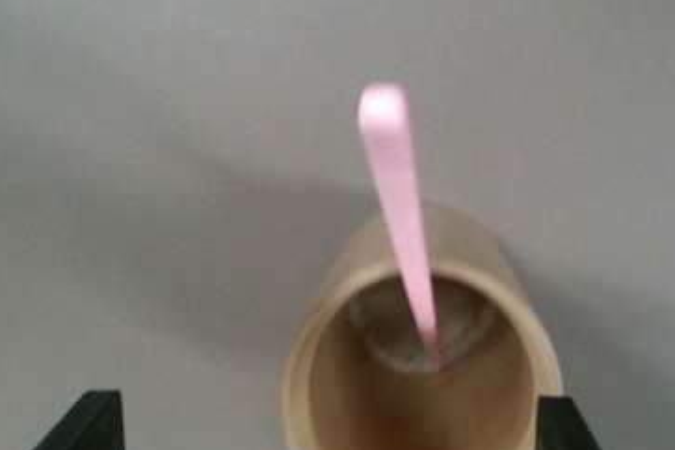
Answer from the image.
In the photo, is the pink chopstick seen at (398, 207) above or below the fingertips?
above
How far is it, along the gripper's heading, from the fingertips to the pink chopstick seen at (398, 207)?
5.1 centimeters
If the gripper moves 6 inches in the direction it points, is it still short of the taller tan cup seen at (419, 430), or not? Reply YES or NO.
NO
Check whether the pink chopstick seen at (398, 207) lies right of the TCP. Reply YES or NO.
YES
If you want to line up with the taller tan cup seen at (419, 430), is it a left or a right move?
right
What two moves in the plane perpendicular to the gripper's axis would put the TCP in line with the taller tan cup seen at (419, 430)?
right 2.5 centimeters, then down 5.5 centimeters
